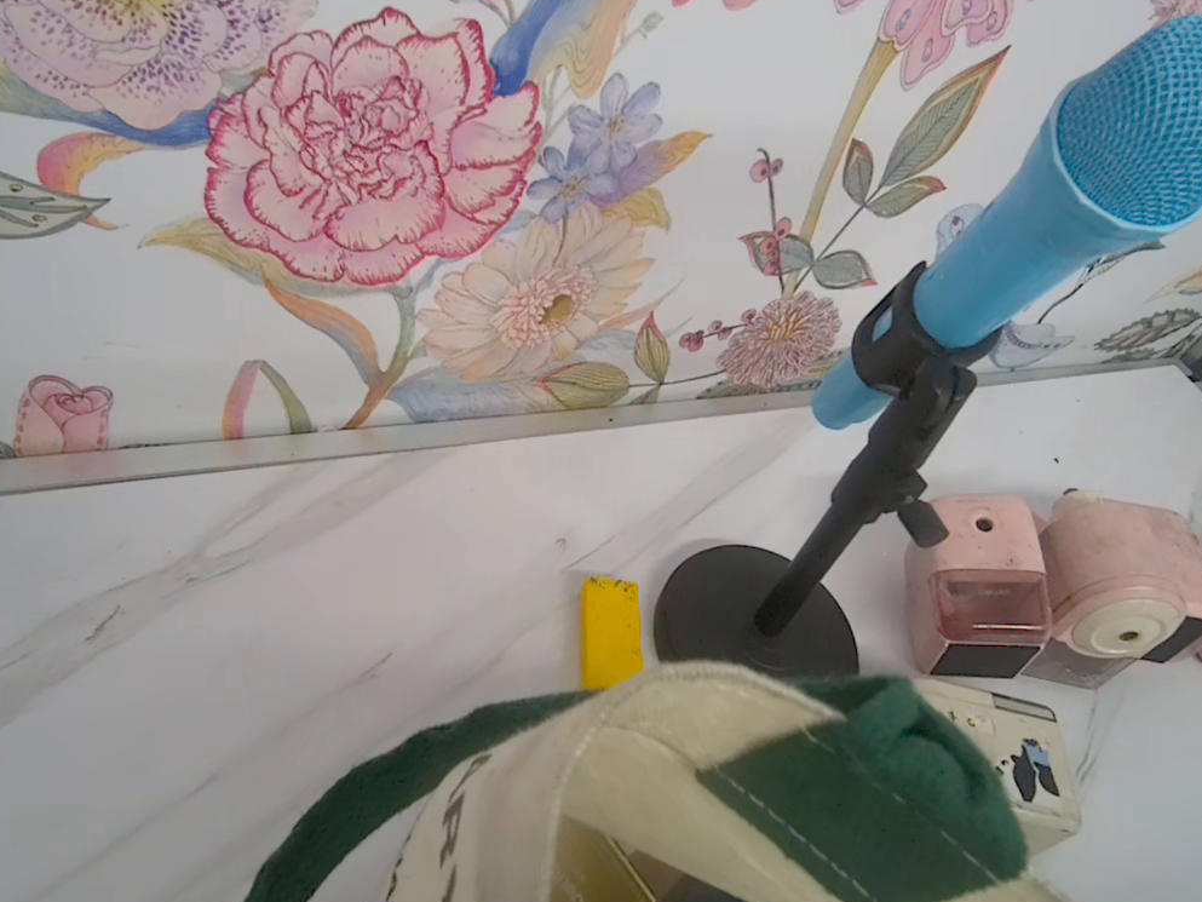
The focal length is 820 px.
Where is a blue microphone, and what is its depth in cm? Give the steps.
Position in the image: (1152, 132)
Edge pixels: (1047, 115), (1135, 245)
Apparent size = √((1135 - 1047)² + (245 - 115)²) = 157 px
True size ≈ 4.2 cm
Depth = focal length × true size / apparent size = 820 × 4.2 / 157 = 21.9 cm
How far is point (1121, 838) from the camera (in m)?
0.418
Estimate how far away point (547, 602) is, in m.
0.437
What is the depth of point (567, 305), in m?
0.480
